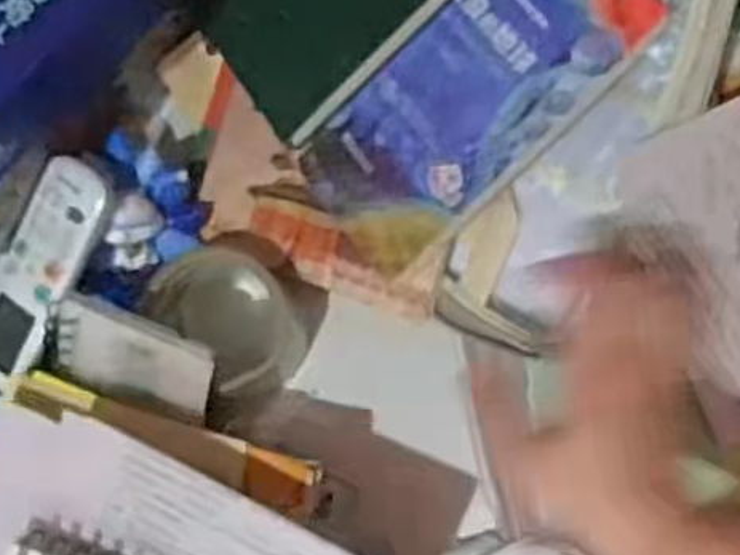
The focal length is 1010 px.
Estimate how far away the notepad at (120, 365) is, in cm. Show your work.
Edges: (48, 328), (211, 390)
True size: about 10.0 cm
Apparent size = sqrt((211 - 48)^2 + (390 - 328)^2) = 174 px
Distance = focal length * true size / apparent size = 1010 * 10.0 / 174 = 58.0 cm
